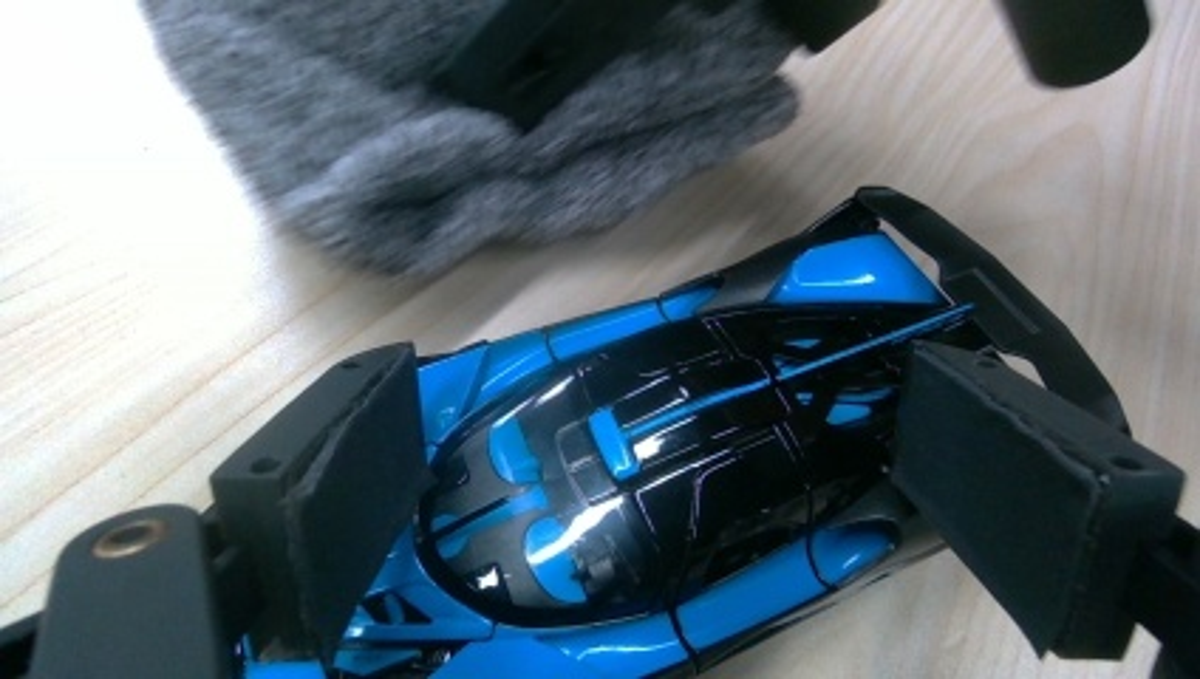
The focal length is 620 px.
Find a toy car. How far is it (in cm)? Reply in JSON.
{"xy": [660, 507], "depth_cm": 9.1}
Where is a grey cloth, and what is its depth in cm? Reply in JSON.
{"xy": [403, 176], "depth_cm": 11.6}
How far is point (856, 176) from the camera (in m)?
0.185
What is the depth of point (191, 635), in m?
0.046
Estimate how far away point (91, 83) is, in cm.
18.4
